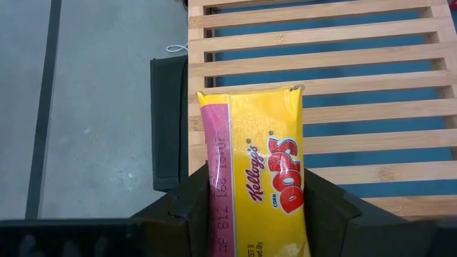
1. In this image, how far are the gripper's fingertips from the yellow cereal box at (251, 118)? I need it in centimetres.
about 3.5 centimeters
